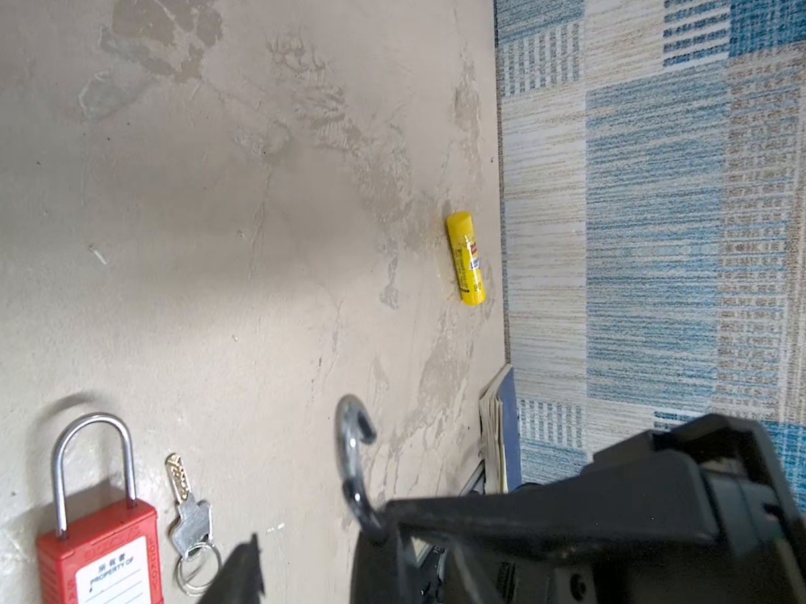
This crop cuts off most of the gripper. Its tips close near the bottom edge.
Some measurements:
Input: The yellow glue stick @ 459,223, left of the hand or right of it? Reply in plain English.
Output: Right, as far as I can tell.
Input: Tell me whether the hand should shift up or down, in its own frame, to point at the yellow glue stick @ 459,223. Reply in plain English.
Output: Move the gripper down.
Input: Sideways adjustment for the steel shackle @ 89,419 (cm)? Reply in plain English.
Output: Best guess: 10.2 cm to the left.
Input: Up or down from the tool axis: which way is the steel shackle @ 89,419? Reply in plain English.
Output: Move down.
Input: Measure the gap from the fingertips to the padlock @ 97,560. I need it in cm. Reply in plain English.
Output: 12.7 cm, roughly.
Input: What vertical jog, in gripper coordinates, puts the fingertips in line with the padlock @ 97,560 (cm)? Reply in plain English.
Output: It's 6.6 cm down in the gripper's frame.
